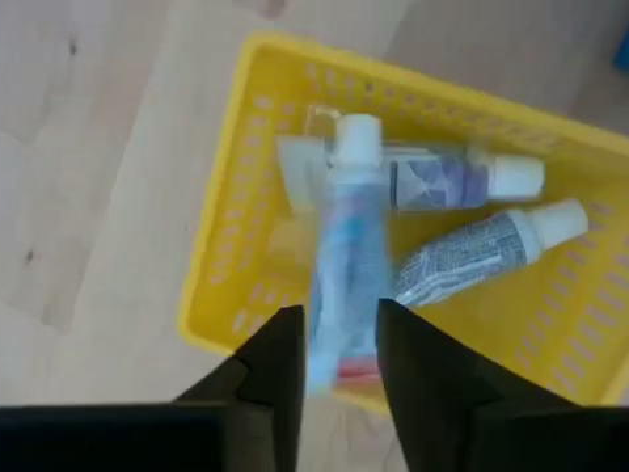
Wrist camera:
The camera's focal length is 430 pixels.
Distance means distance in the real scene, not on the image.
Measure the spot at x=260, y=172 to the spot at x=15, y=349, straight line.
About 202 mm.
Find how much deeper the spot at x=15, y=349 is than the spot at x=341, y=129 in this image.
I'd say 100 mm.
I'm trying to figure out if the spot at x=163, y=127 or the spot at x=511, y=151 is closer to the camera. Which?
It looks like the spot at x=511, y=151 is nearer.
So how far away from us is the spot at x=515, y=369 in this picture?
Estimated at 174 mm.
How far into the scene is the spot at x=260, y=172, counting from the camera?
I'd say 163 mm.
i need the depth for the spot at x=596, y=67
About 168 mm.
